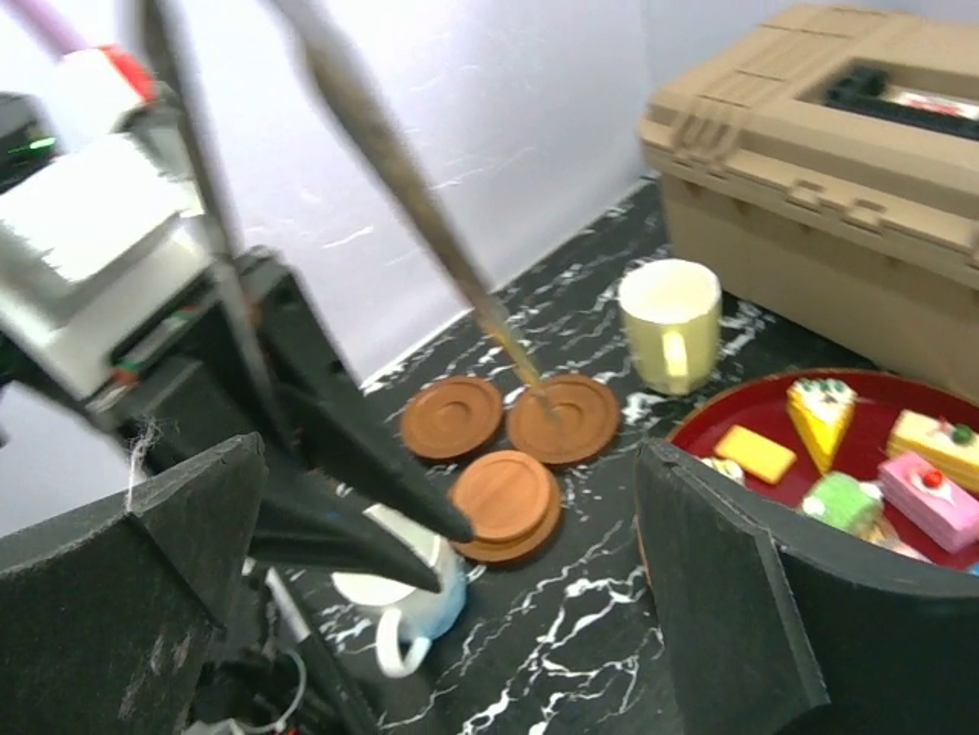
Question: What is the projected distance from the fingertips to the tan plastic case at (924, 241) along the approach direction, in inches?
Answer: 10.5 inches

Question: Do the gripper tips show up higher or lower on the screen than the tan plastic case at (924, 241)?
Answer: Lower

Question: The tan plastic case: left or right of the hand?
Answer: Right

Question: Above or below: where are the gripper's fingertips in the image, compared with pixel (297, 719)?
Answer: Above

